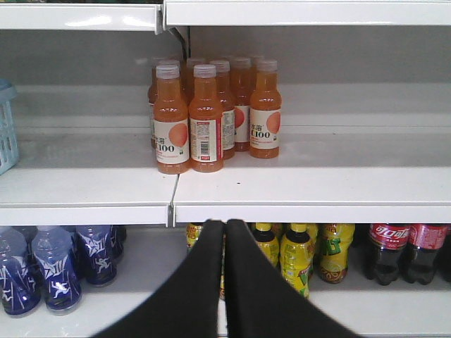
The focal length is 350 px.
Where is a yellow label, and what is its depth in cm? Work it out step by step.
Pixel: (297, 255)
Edge pixels: (280, 265), (310, 267)
Size in the image = √((310 − 280)² + (267 − 265)²) = 30 px
Actual size ≈ 5.8 cm
Distance = focal length × actual size ÷ size in the image = 350 × 5.8 ÷ 30 = 67.7 cm
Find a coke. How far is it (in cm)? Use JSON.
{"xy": [387, 237], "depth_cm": 74.8}
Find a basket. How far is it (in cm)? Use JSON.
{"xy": [11, 156], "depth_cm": 67.4}
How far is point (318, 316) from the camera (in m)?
0.066
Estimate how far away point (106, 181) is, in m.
0.636
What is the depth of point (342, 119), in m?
0.866
